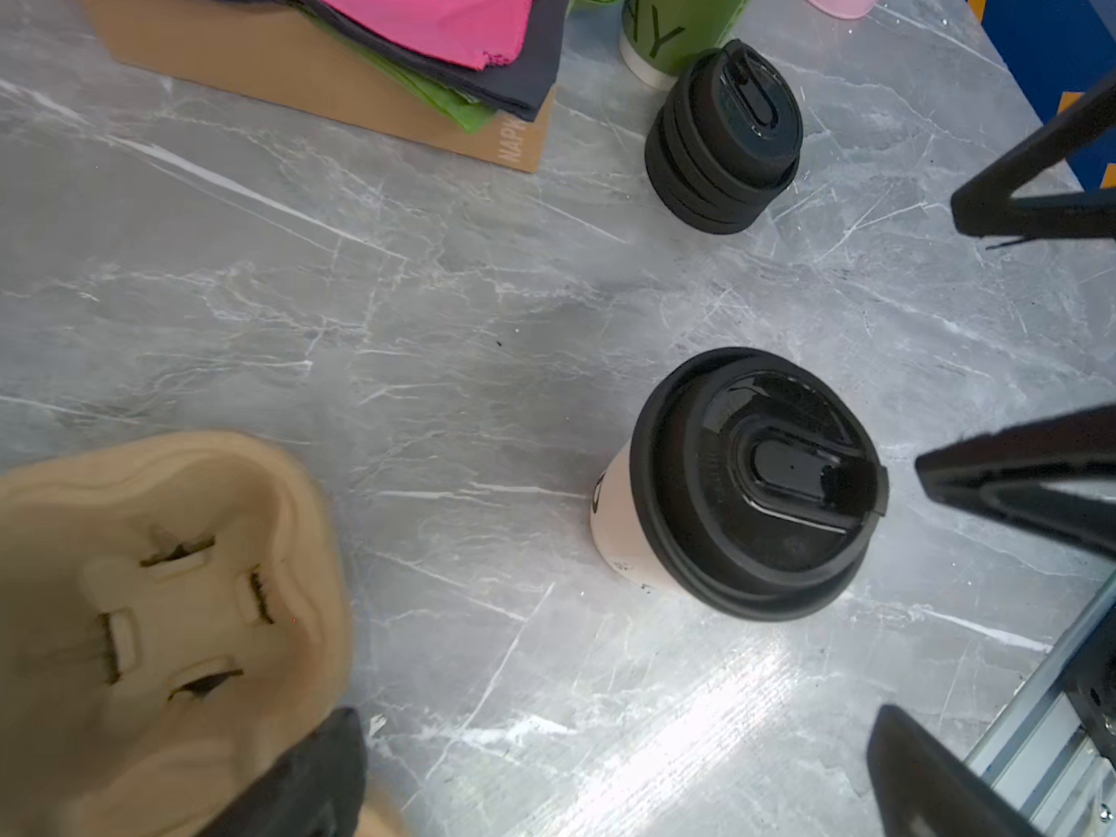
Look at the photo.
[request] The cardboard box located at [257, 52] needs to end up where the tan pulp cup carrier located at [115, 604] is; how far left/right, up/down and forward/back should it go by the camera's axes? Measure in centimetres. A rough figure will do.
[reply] 1 centimetre left / 22 centimetres down / 6 centimetres back
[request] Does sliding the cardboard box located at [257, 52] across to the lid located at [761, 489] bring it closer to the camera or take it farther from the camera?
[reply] closer
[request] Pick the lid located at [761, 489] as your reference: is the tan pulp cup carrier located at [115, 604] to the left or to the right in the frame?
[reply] left
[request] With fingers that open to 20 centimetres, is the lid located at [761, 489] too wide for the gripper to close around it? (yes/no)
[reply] no
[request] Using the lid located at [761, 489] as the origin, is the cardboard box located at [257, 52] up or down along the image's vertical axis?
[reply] up
